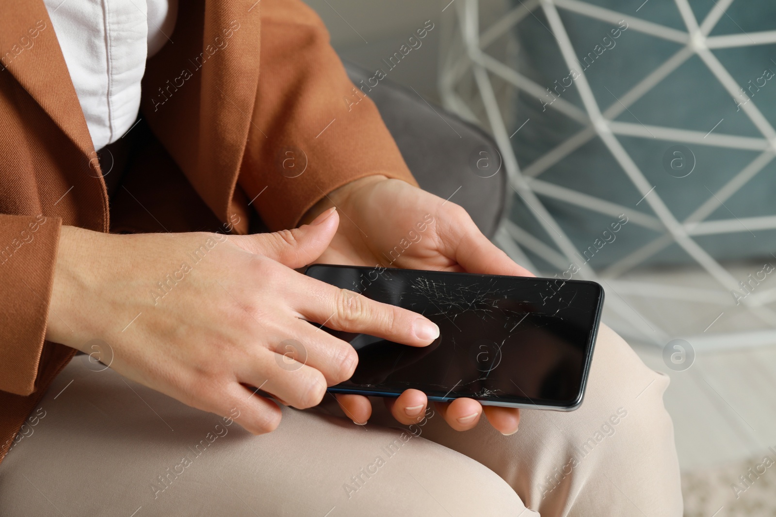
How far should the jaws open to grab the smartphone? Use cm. 6.5cm
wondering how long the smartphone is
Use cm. around 14.3cm
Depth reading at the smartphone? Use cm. 39.5cm.
